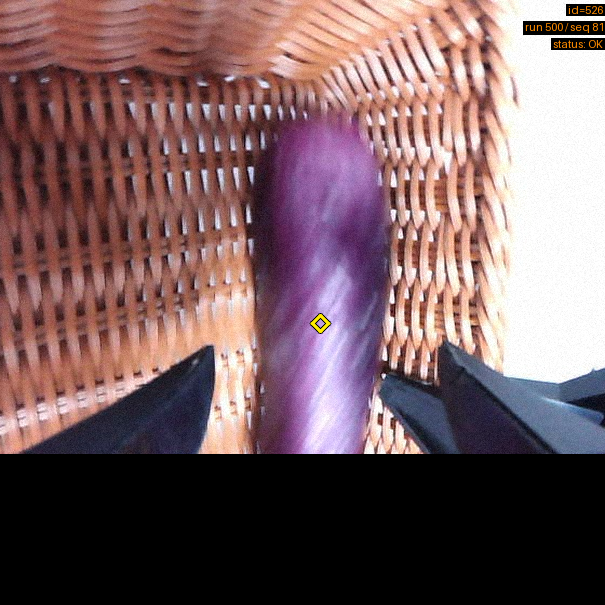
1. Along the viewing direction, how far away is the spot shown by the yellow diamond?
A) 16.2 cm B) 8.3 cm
A
